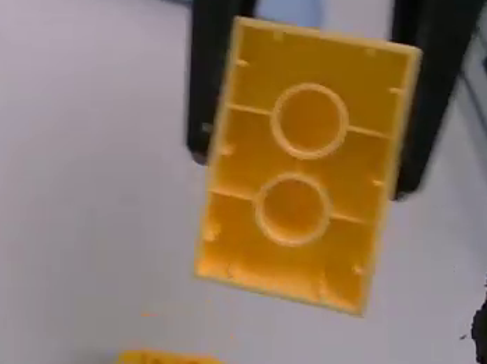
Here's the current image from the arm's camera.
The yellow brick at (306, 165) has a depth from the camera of 3.8 in.
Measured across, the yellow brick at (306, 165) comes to 1.3 in.
